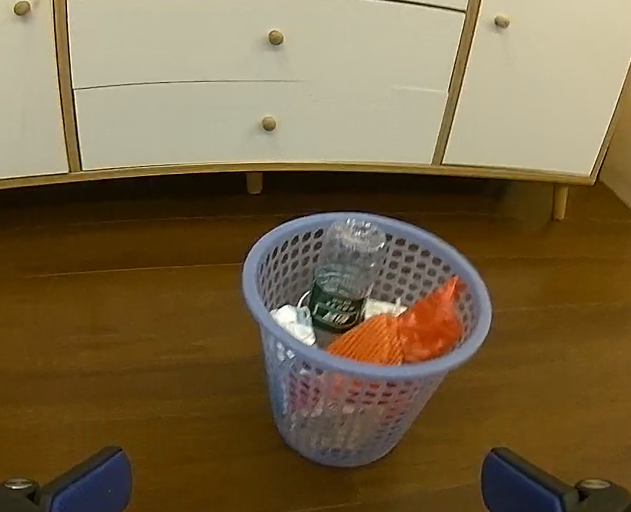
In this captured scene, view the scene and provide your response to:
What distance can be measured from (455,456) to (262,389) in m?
0.249

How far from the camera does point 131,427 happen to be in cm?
56.4

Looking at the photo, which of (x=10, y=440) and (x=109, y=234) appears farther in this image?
(x=109, y=234)

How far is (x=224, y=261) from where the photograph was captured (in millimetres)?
853

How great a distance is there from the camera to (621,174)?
127.7cm

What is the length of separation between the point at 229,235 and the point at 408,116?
36.5 centimetres

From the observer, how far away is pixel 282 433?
1.896 feet

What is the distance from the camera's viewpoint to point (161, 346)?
26.78 inches

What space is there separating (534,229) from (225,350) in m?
0.735

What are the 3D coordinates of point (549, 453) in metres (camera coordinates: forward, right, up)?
(0.608, 0.302, -0.245)

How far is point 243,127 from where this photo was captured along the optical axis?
2.730 ft

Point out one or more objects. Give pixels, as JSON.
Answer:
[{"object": "lavender mesh basket", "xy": [362, 410]}, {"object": "orange net bag", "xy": [405, 329]}, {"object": "clear plastic bottle", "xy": [349, 271]}]

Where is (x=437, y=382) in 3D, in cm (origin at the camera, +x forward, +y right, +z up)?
(48.8, 11.5, -11.7)

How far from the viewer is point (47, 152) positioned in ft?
2.496

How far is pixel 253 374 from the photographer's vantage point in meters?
0.663

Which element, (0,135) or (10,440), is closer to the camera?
(10,440)

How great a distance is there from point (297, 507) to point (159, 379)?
23.8cm

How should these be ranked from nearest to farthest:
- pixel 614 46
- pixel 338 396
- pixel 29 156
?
pixel 338 396, pixel 29 156, pixel 614 46
